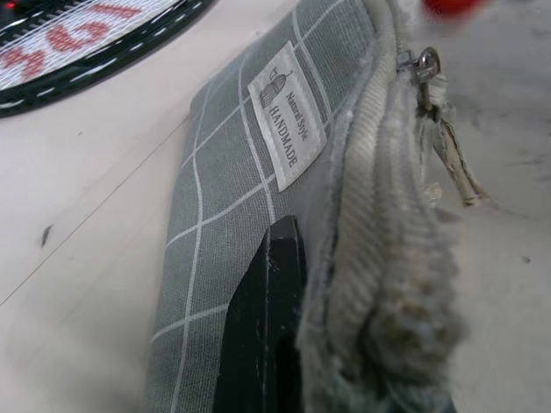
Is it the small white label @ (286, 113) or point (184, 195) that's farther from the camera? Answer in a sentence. Ranking the small white label @ (286, 113) and point (184, 195) by depth, the farther comes out as point (184, 195).
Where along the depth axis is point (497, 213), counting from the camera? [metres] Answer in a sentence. The range from the camera to point (497, 213) is 0.131 m.
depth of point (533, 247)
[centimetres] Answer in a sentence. From the lens, point (533, 247) is about 11.9 cm away.
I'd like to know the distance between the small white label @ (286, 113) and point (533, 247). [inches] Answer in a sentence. In the real scene, the small white label @ (286, 113) and point (533, 247) are separated by 3.9 in, point to point.
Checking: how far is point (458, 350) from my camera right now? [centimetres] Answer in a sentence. From the viewpoint of this photo, point (458, 350) is 10.4 cm away.
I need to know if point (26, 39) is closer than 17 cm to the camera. no
